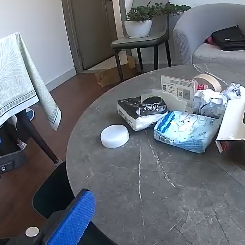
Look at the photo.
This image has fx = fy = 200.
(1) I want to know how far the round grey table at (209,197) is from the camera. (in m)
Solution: approx. 0.168 metres
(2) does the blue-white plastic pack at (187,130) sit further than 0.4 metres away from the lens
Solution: nope
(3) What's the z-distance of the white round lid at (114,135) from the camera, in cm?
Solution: approx. 27.2 centimetres
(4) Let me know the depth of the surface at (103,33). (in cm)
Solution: approx. 273.0 centimetres
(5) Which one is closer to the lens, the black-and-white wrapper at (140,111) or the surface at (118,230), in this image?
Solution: the surface at (118,230)
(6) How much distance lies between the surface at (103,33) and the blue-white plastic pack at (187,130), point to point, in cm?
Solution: approx. 282.8 centimetres
